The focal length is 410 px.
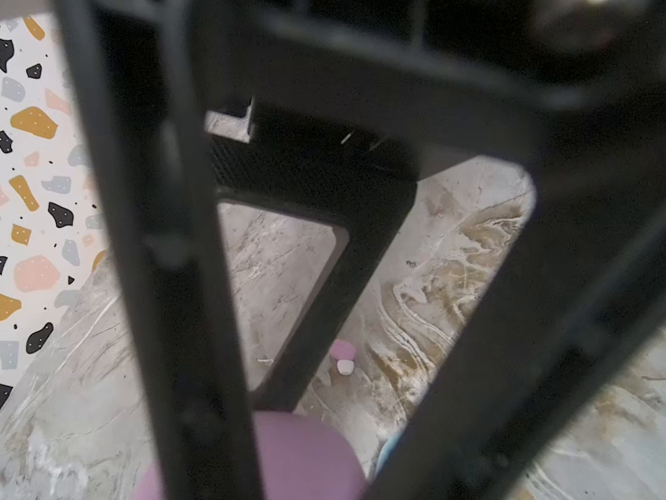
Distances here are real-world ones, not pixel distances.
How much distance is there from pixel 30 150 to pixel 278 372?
2.073 feet

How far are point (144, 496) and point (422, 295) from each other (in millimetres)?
289

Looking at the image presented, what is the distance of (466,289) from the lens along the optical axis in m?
0.322

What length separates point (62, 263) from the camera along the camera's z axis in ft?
1.891

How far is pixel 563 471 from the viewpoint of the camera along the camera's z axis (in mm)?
233

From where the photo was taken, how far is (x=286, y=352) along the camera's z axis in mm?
107

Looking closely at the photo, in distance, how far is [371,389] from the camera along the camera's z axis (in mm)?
299

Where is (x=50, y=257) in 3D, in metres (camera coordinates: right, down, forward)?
(-0.427, 0.010, 0.559)

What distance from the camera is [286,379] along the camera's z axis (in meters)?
0.107

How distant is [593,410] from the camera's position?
0.246m

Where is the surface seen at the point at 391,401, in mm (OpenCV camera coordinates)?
(38, 98, 289)

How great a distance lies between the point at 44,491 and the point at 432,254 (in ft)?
1.403

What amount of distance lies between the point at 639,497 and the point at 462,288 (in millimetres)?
145

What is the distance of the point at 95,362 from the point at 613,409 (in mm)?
483

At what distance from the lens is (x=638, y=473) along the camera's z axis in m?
0.222

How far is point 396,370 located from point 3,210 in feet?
1.830

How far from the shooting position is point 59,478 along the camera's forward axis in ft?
1.180

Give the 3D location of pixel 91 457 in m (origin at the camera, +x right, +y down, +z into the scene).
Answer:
(-0.238, 0.192, 0.361)
